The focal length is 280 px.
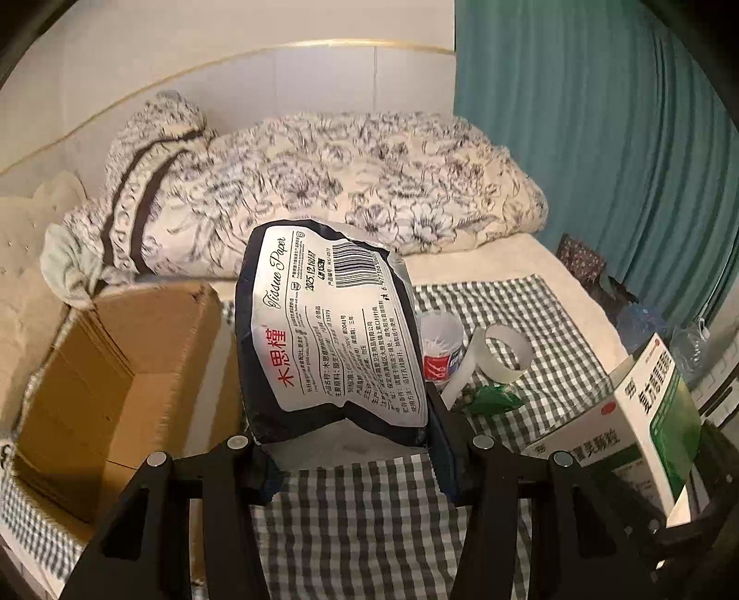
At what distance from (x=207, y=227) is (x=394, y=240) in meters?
0.346

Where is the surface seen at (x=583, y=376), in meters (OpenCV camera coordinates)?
(0.334, 0.089, 0.318)

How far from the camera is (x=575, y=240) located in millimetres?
1433

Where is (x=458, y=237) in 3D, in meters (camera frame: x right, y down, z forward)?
(0.208, -0.163, 0.551)

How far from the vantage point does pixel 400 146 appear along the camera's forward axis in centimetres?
62.7

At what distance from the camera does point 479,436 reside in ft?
0.257

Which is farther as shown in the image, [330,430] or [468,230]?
[468,230]

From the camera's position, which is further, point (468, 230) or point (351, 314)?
point (468, 230)

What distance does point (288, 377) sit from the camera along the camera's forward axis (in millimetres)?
88

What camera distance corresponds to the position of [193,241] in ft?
1.442

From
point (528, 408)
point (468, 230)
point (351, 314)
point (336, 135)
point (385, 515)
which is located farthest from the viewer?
point (336, 135)

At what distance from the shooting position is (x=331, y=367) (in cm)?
9.8

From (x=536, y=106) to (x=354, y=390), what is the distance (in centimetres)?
155.0

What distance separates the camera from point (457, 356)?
0.305m

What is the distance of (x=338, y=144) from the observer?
1.984 ft

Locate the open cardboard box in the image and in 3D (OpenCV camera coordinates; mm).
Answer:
[120, 379], at (-357, 94, 310)

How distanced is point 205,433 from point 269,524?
0.392 feet

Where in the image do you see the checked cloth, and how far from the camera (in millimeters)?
[370,517], 229 millimeters

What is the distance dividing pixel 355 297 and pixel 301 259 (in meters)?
0.030
